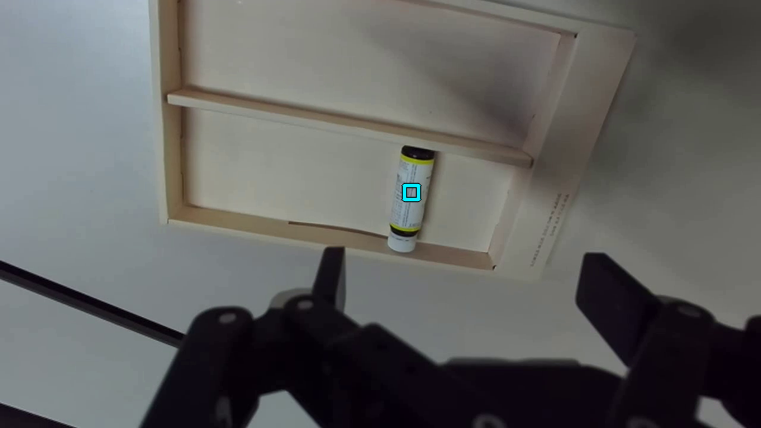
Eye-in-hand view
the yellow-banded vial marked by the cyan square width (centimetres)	2.4
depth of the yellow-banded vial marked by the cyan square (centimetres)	30.5
